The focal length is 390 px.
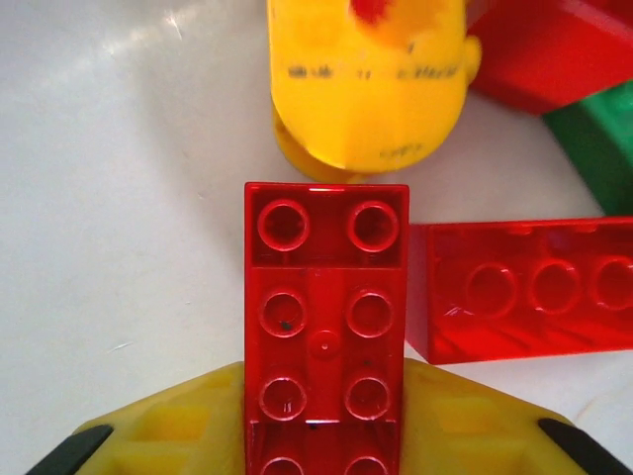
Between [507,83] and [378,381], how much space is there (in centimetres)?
7.8

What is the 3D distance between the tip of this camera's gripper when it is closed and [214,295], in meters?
0.036

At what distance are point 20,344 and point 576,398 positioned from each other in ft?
0.514

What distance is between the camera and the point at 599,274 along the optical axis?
93 mm

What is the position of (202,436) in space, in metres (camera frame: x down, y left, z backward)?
(0.032, 0.018, -0.061)

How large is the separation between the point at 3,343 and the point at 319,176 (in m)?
0.091

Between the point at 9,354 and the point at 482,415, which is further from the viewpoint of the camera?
the point at 9,354

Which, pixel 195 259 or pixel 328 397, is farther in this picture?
pixel 195 259

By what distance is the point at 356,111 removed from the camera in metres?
0.073

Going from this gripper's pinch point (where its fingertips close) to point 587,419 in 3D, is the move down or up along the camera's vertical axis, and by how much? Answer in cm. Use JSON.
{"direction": "down", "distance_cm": 2.0}

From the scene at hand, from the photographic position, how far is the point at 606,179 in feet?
0.342

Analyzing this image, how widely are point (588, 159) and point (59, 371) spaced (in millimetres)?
152

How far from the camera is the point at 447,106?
75 millimetres

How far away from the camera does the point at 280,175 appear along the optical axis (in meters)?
0.103

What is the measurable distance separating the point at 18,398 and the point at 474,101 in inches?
5.70

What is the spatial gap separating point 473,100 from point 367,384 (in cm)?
8.1

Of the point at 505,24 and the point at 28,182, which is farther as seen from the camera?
the point at 28,182

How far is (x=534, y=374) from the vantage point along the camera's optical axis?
11.4 cm

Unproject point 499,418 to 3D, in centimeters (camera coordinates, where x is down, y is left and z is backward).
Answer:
(3.2, -3.3, -6.9)

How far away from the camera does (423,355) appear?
92 millimetres

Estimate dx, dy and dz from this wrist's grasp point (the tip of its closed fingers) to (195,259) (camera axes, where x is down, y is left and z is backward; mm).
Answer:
(-29, 34, -9)

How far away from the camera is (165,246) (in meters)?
0.101

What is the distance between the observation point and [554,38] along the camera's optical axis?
7.5cm

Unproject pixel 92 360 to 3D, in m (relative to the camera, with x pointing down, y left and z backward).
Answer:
(0.032, 0.059, -0.101)

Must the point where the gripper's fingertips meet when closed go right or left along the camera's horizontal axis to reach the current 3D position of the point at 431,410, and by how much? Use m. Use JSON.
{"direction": "right", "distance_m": 0.018}
